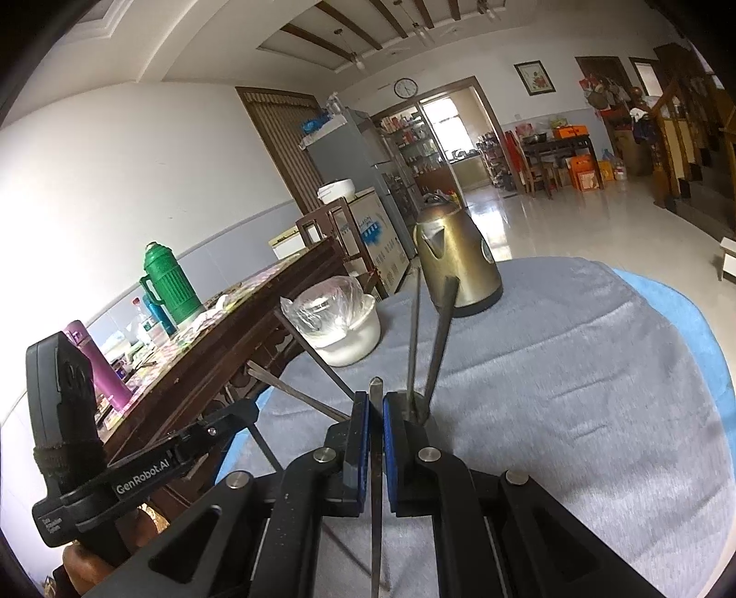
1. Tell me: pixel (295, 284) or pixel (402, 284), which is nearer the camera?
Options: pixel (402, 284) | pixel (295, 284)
pixel (295, 284)
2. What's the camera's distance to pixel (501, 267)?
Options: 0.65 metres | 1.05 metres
0.65 metres
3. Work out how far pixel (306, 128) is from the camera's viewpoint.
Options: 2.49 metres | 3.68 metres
2.49 metres
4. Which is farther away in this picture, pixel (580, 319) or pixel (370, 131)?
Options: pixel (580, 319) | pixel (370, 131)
pixel (370, 131)
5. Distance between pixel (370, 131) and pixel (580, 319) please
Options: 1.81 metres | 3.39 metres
3.39 metres
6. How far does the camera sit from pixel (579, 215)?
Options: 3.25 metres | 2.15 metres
2.15 metres
